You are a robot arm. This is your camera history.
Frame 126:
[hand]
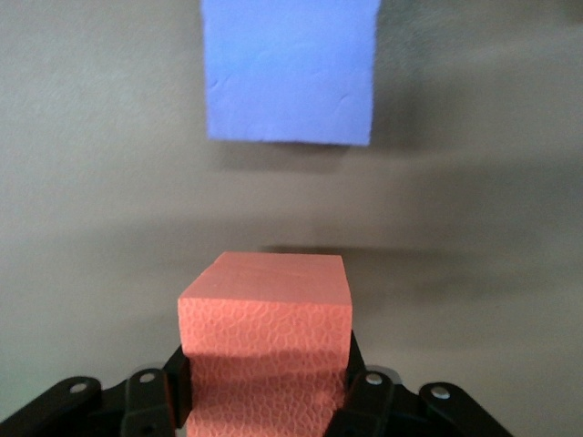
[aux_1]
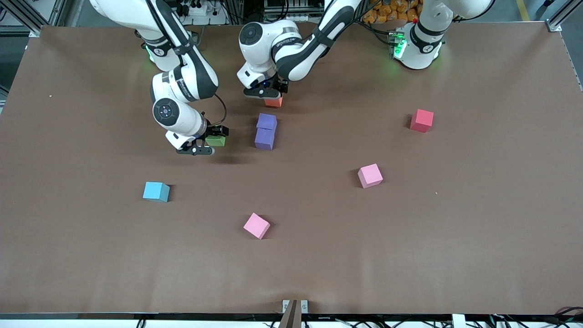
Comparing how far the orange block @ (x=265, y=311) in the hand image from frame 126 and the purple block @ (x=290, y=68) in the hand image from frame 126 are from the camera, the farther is the purple block.
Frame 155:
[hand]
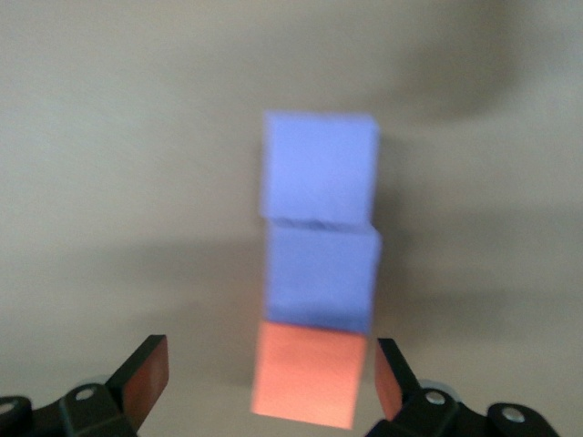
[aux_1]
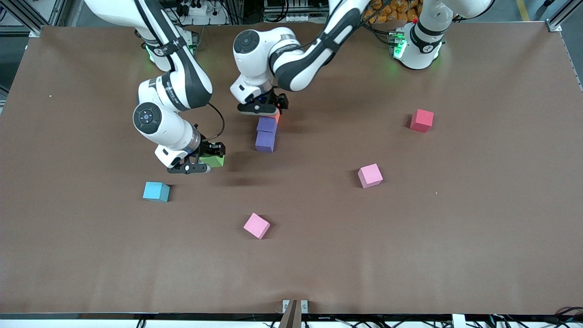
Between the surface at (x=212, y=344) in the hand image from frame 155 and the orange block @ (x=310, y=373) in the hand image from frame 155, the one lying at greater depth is the surface at (x=212, y=344) in the hand image from frame 155.
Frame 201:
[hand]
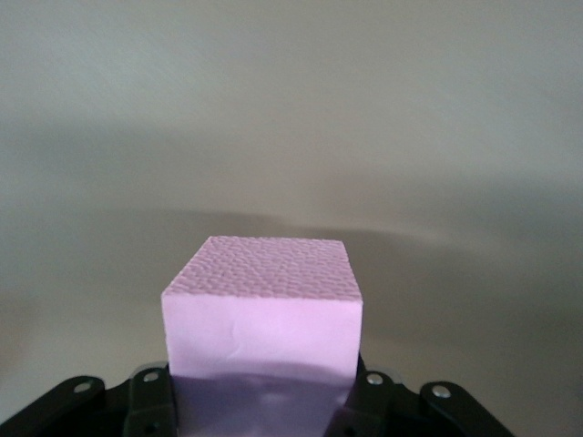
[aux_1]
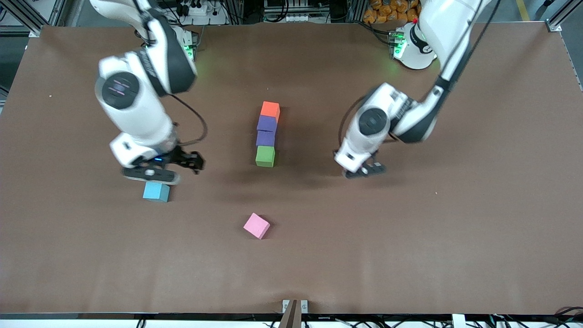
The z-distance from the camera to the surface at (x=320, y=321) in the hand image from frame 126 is 11.3 cm.
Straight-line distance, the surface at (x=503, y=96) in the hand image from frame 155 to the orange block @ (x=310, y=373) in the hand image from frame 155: 22.0 cm.
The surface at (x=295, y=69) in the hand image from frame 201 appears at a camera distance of 21.1 cm.
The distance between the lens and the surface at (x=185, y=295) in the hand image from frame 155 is 27.1 cm.
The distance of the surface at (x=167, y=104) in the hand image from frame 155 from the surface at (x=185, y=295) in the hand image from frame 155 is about 14.2 cm.
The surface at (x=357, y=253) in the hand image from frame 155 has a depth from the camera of 19.8 cm.
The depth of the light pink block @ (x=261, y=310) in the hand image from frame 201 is 10.4 cm.
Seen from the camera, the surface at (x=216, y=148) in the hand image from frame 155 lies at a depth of 25.1 cm.
